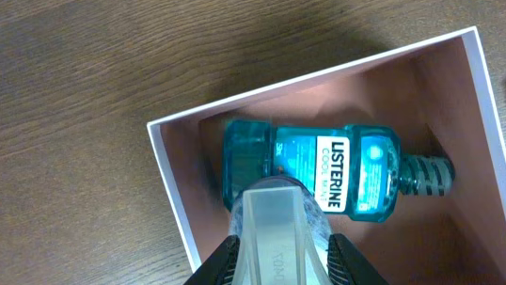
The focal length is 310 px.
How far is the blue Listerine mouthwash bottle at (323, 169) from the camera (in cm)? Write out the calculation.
True size ~ 17.5 cm
Endpoints: (224, 163), (453, 179)
Apparent size = sqrt((453 - 224)**2 + (179 - 163)**2) = 230 px
Distance = focal length * true size / apparent size = 310 * 17.5 / 230 = 23.6 cm
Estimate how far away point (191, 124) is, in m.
0.250
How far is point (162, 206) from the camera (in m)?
0.274
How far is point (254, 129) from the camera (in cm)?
23.4
